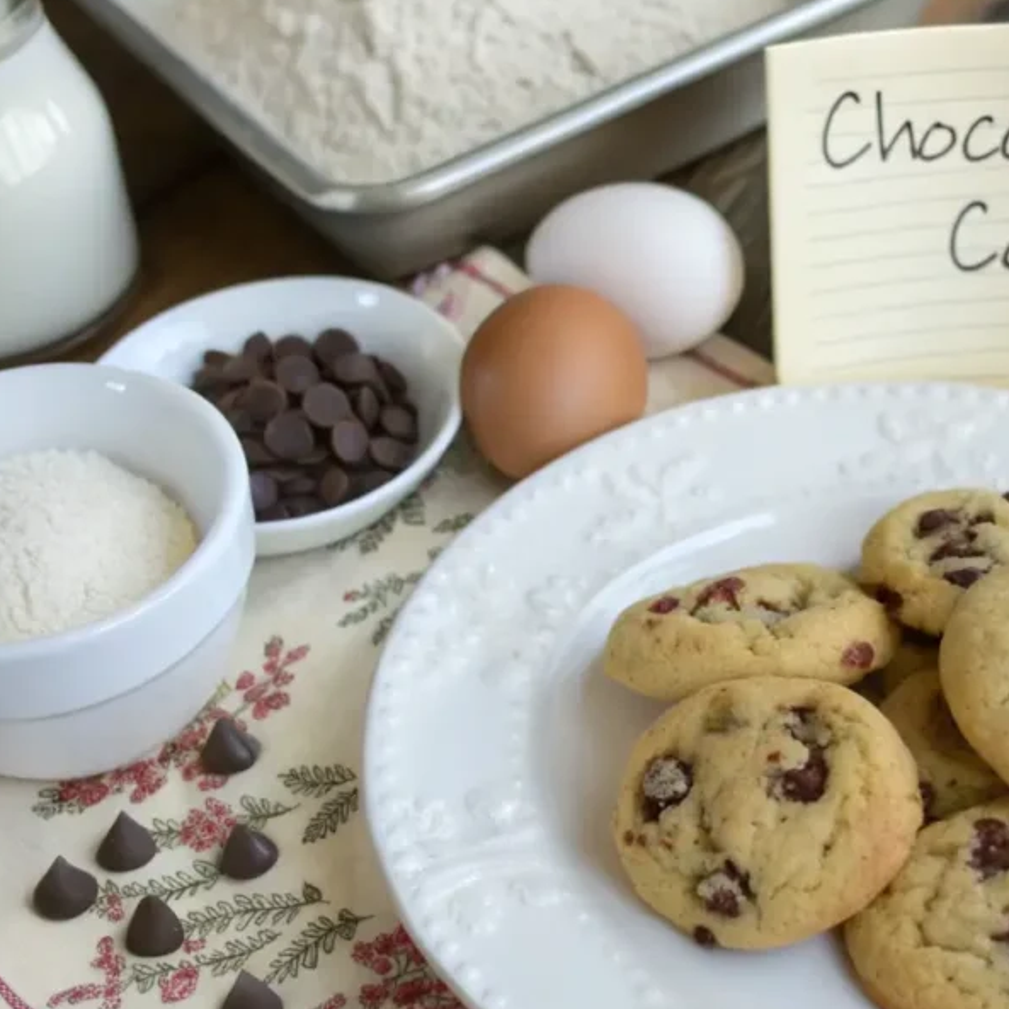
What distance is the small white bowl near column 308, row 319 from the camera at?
Estimated at 61.8 centimeters.
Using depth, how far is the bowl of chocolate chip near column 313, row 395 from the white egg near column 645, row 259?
I get 9.1 centimeters.
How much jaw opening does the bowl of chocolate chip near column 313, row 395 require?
Close to 7.8 centimeters.
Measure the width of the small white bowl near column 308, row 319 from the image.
About 8.0 centimeters.
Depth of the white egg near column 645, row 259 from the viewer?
Maybe 61.1 centimeters.
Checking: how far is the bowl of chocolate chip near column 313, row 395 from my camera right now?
The depth is 58.5 centimeters.
